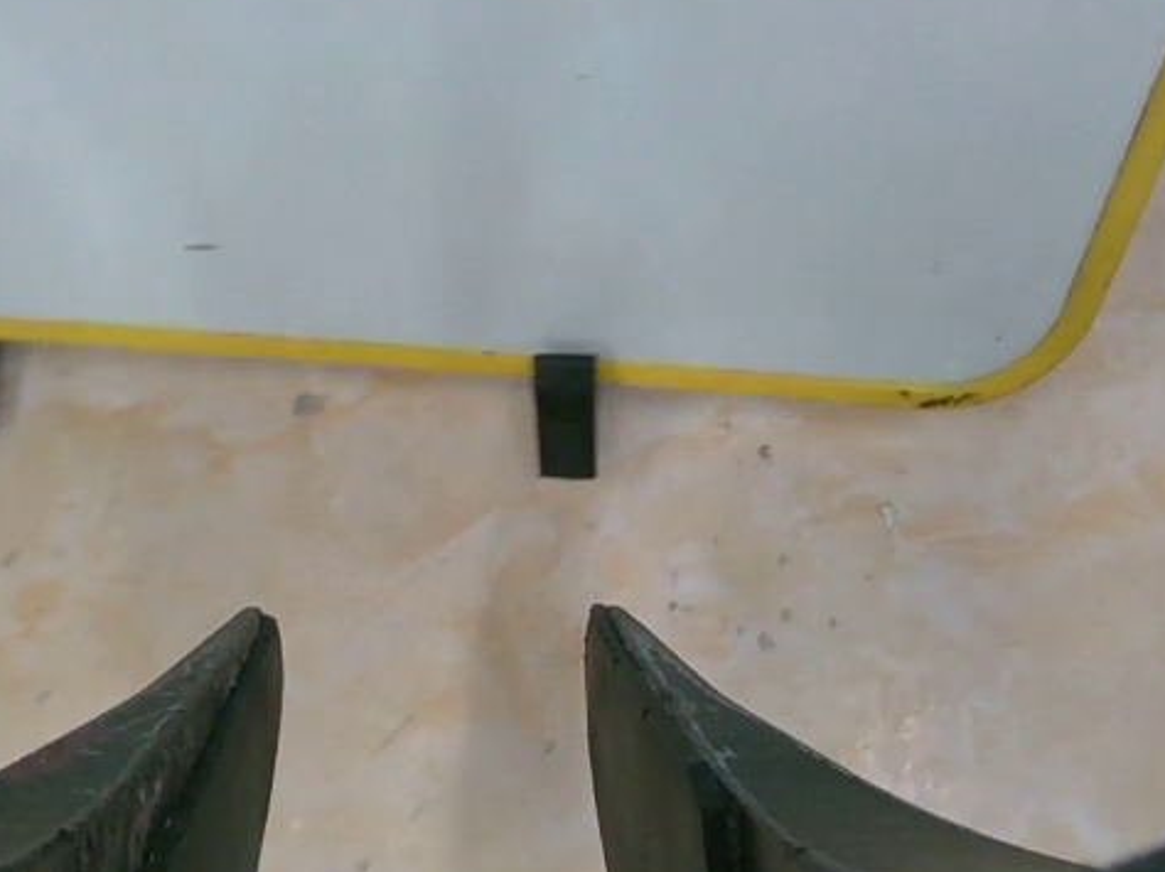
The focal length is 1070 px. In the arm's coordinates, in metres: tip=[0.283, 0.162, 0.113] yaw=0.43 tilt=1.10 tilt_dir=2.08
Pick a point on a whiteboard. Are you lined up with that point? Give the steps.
Whiteboard: at (674, 128)
Where the gripper would land if lowered straight down: (514, 665)
Offset right in the picture ~ 0.038 m
Offset up in the picture ~ 0.087 m
Picture right, in the arm's axes = (cos(yaw), sin(yaw)) = (cos(0.43), sin(0.43)) = (0.909, 0.417)
Picture up, in the arm's axes = (-sin(yaw), cos(yaw)) = (-0.417, 0.909)
Move = offset right * picture right + offset up * picture up = 0.038 * (0.909, 0.417) + 0.087 * (-0.417, 0.909) = (-0.002, 0.095) m
Goal = tip + move = (0.283, 0.162) + (-0.002, 0.095) = (0.281, 0.257) m
Distance to move = sqrt((-0.002)**2 + 0.095**2) = 0.095 m
Lined up (within 0.02 m)? 0.095 >= 0.02, so no
